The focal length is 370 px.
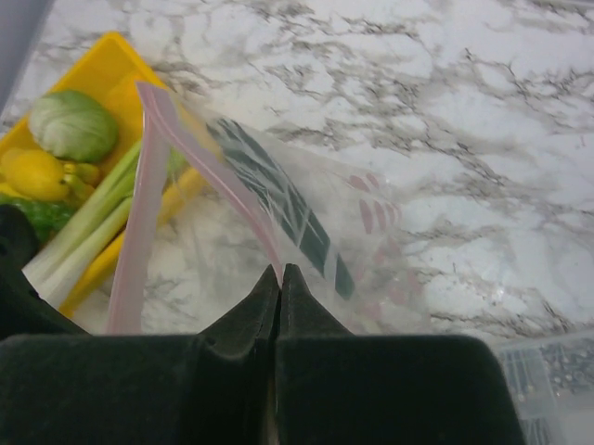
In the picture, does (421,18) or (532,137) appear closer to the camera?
(532,137)

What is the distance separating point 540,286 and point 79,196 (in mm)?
560

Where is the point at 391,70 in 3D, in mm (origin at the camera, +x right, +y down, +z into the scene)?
(117, -195, 461)

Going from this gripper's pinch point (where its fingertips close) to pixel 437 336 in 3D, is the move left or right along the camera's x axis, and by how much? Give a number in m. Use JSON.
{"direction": "right", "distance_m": 0.019}

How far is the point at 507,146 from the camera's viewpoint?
42.0cm

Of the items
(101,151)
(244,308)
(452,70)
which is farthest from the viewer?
(101,151)

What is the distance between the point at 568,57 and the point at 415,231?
27.0cm

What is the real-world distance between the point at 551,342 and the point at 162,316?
1.496 feet

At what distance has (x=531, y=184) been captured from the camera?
40.9 centimetres

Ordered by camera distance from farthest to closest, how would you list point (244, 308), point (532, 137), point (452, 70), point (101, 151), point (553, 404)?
point (101, 151) > point (452, 70) > point (532, 137) > point (553, 404) > point (244, 308)

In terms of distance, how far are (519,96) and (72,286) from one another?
57.4cm

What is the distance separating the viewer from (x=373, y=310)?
427mm

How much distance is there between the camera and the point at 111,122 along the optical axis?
1.619ft

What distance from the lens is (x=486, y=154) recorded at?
42.4 centimetres

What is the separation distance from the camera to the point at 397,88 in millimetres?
456

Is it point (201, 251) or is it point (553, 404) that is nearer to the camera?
point (553, 404)

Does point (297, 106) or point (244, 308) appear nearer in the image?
point (244, 308)

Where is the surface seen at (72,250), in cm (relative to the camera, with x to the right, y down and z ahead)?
(-27.0, 3.1, 43.0)

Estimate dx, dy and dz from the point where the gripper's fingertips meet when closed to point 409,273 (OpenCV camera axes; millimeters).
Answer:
(135, 37, 275)

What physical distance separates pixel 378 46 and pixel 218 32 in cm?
22.9

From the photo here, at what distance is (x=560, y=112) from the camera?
413 mm

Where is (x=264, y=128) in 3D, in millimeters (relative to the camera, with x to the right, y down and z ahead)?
(-46, -128, 485)

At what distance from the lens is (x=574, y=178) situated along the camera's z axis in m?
0.40

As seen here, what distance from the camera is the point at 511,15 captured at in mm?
439

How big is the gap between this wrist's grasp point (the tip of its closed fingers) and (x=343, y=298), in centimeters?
30.2

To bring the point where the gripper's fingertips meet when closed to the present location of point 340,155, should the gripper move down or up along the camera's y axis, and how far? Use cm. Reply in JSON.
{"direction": "up", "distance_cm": 10.7}

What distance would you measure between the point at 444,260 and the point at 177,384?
1.397ft
